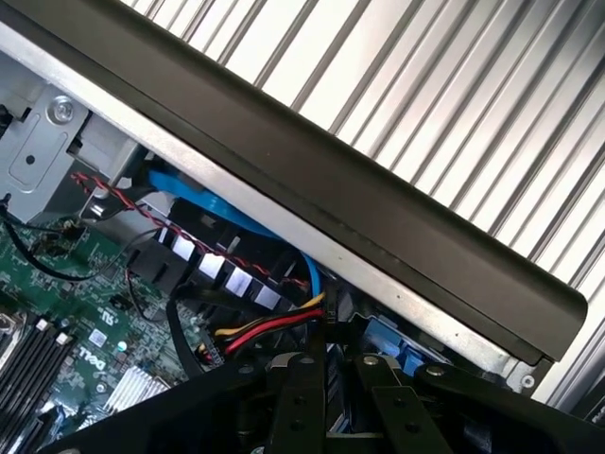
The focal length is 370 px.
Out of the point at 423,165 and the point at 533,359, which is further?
the point at 423,165

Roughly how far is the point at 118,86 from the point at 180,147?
3.9cm

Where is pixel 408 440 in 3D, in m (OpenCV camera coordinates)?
(0.020, 0.039, 0.068)

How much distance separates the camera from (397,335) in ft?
0.55

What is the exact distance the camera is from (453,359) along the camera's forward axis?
16.4cm

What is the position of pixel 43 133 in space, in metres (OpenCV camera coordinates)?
(-0.166, -0.062, 0.236)

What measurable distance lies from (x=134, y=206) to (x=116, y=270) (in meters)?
0.18

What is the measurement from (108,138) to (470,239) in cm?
21.8

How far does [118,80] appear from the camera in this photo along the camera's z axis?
0.527ft

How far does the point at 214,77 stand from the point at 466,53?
25.8 cm

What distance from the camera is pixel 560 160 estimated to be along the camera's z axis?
1.035ft

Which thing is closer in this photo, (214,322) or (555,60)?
(214,322)

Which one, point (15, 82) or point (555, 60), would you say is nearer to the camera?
point (15, 82)

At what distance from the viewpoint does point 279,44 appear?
332 mm

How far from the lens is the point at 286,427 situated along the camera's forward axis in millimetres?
71

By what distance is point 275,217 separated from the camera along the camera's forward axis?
0.512 ft

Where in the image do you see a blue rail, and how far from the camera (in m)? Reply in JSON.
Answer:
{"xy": [397, 342], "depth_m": 0.165}

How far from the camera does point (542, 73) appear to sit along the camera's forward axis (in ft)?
1.04
